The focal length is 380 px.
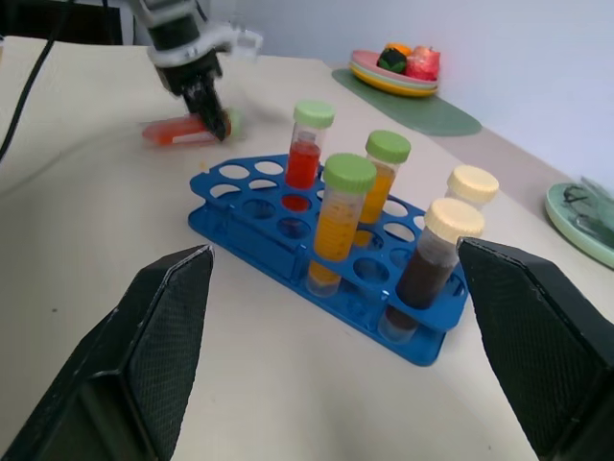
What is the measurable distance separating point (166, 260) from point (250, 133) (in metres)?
0.448

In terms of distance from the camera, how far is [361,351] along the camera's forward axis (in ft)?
0.924

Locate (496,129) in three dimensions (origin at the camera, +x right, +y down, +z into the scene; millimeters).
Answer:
(366, -190, 707)

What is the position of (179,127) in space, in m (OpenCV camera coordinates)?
(-0.136, -0.114, 0.420)

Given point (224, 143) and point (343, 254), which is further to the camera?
point (224, 143)

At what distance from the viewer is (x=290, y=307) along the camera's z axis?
303 millimetres

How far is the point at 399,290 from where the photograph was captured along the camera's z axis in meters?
0.253

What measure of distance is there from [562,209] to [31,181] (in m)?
0.620

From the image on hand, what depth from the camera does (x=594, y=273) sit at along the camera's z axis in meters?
0.412

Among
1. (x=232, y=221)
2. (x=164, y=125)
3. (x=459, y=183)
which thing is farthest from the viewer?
(x=164, y=125)

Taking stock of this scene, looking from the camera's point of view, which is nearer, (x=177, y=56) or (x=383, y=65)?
(x=177, y=56)

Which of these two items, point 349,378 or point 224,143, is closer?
point 349,378

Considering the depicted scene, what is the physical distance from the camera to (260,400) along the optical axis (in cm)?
23.8

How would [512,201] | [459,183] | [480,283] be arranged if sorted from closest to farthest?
[480,283] → [459,183] → [512,201]

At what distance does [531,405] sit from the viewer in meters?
0.071

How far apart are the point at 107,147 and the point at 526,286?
0.447 metres

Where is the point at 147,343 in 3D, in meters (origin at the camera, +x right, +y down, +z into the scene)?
(-0.026, 0.019, 0.062)

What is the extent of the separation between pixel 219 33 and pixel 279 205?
0.195 metres

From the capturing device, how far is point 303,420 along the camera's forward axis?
23.4 cm

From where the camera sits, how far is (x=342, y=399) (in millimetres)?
250

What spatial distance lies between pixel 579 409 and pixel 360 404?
0.209m

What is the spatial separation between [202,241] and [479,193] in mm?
227

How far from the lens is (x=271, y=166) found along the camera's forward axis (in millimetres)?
430
